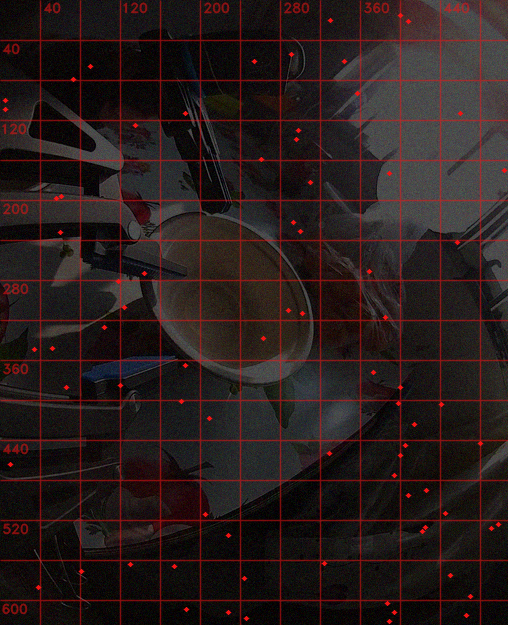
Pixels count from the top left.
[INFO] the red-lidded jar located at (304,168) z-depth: 43.3 cm
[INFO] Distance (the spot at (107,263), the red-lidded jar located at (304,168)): 49.3 cm
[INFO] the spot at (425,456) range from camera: 30.2 cm
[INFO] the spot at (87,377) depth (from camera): 6.6 cm
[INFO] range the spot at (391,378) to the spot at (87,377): 34.4 cm
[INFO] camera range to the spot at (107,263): 7.4 cm
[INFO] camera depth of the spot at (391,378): 28.1 cm
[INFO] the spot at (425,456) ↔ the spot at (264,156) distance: 85.0 cm
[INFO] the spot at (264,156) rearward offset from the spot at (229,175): 22.8 cm
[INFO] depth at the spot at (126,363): 9.0 cm
